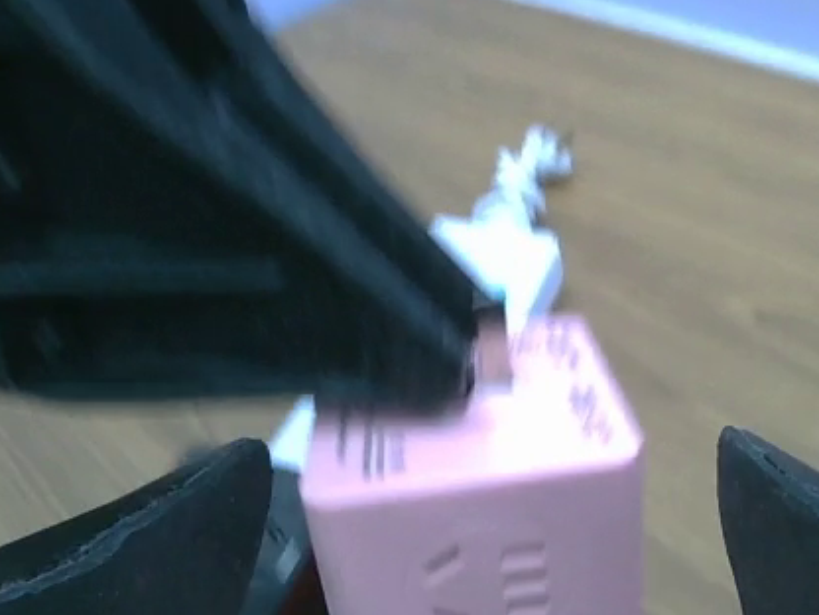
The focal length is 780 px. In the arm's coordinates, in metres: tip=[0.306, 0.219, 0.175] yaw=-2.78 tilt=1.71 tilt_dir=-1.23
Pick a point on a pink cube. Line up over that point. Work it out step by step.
Pink cube: pixel (477, 533)
Spot straight below the gripper: (490, 453)
Gap right in the image ≈ -0.001 m
Gap up in the image ≈ -0.021 m
Image right, in the arm's axes = (cos(yaw), sin(yaw)) = (cos(-2.78), sin(-2.78)) = (-0.935, -0.354)
Image up, in the arm's axes = (-sin(yaw), cos(yaw)) = (0.354, -0.935)
Move = gap right * image right + gap up * image up = -0.001 * (-0.935, -0.354) + (-0.021) * (0.354, -0.935) = (-0.006, 0.020) m
Goal = tip + move = (0.306, 0.219) + (-0.006, 0.020) = (0.300, 0.239) m
Distance to move = sqrt((-0.006)^2 + 0.020^2) = 0.021 m
Lined up before the move (within 0.02 m)? 0.021 >= 0.02, so no
